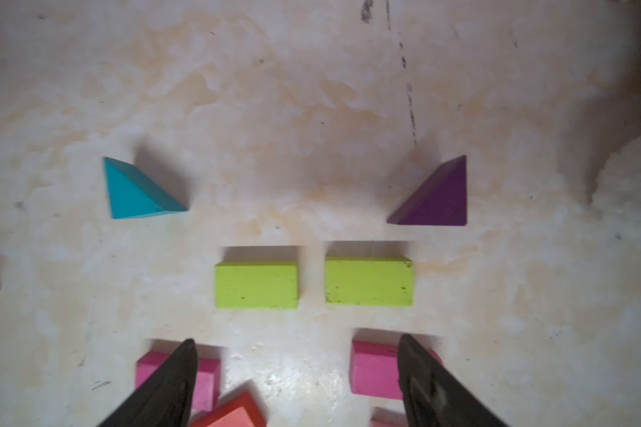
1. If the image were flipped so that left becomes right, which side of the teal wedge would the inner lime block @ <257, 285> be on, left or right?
left
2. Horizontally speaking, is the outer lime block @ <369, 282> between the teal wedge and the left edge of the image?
no
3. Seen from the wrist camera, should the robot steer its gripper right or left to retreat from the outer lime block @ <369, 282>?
left
